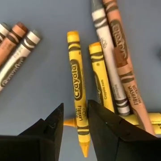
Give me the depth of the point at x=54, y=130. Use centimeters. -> 6.2 centimeters
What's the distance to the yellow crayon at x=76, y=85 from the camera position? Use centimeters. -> 10.3 centimeters
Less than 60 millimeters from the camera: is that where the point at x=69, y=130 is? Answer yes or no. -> no
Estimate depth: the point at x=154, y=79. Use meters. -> 0.120 meters
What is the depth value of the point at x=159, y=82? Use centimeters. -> 12.1 centimeters
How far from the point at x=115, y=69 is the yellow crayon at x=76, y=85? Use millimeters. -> 29 millimeters
